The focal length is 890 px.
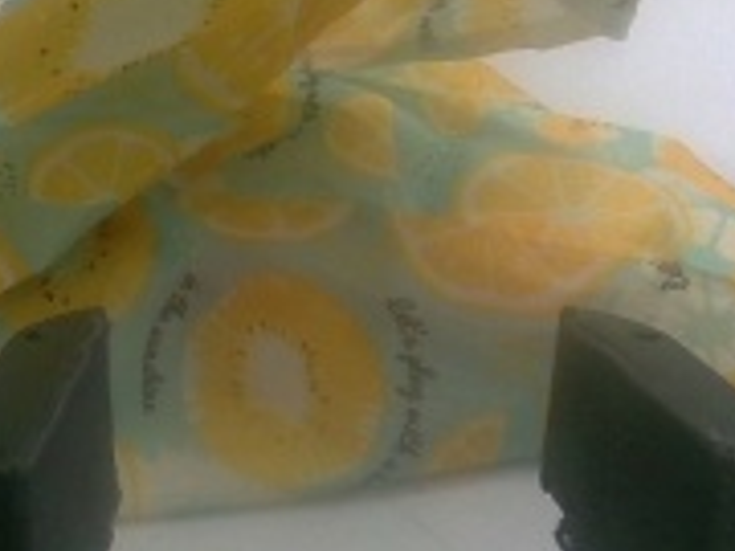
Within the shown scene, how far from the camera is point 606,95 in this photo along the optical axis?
0.320 metres

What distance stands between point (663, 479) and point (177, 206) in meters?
0.123

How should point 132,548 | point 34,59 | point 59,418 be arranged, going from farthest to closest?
point 132,548, point 34,59, point 59,418

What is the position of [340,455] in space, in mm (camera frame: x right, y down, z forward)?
(-6, 40, 194)

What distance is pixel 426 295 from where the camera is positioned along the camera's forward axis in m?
0.188

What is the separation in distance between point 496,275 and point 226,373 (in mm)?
60

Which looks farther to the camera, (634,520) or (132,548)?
(132,548)

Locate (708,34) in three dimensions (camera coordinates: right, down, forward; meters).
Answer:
(0.124, -0.089, 0.353)

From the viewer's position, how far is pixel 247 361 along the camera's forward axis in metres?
0.188

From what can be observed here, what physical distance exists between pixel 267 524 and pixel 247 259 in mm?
62

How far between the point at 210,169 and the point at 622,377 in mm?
114

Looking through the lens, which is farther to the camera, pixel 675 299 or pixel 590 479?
pixel 675 299

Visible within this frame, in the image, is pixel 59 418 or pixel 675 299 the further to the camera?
pixel 675 299

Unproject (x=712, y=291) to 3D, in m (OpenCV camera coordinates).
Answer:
(0.070, 0.004, 0.194)

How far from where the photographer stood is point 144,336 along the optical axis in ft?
0.604

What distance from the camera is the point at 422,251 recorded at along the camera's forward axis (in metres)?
0.188

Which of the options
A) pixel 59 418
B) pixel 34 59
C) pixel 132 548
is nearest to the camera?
pixel 59 418

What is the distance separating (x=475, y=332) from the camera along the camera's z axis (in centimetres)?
19.0

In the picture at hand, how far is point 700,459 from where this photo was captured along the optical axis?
7.8 cm

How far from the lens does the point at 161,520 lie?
0.196 meters

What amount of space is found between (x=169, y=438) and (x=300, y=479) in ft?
0.100

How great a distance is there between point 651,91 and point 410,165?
0.162m

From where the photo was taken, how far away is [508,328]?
19.0 centimetres
